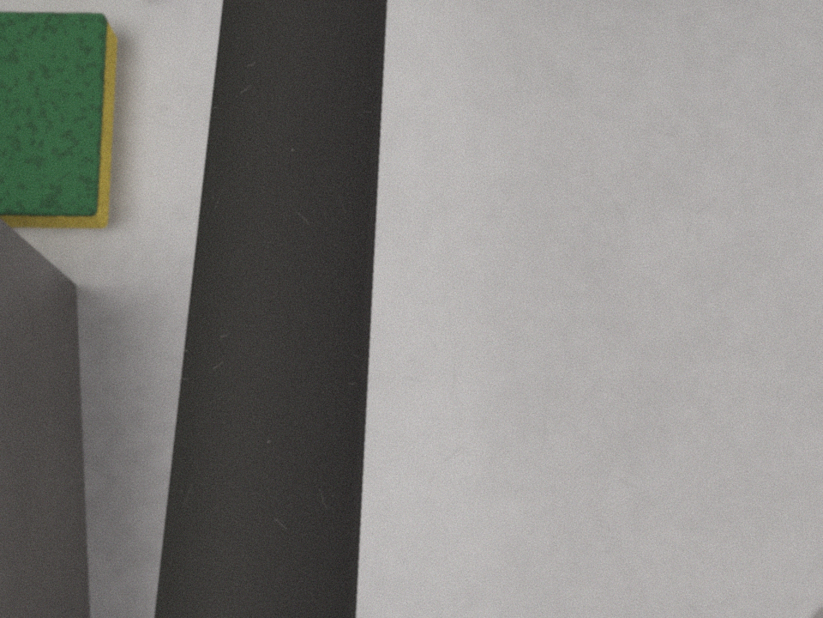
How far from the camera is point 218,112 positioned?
0.35m

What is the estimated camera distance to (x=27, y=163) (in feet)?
2.31

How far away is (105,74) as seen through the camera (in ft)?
2.36

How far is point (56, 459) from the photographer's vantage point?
2.134ft

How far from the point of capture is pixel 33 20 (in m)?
0.72

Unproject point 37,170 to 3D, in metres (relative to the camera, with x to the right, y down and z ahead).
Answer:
(-0.188, -0.070, 0.703)

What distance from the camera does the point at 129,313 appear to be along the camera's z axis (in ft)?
2.37

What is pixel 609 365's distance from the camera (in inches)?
28.31

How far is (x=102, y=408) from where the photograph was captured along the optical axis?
28.08 inches

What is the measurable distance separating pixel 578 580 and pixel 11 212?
33.8cm

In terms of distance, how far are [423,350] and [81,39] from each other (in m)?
0.24

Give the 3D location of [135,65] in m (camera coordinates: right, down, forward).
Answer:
(-0.148, -0.130, 0.747)

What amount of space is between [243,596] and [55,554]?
0.37 metres

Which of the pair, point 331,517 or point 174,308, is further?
point 174,308

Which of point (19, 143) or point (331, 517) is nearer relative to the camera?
point (331, 517)

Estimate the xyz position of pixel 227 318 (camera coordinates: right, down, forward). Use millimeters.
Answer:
(-42, 2, 316)

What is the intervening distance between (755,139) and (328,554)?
507 millimetres

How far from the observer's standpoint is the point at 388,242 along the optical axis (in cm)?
73.0

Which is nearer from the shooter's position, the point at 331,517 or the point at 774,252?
the point at 331,517

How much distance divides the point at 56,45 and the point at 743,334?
0.38m
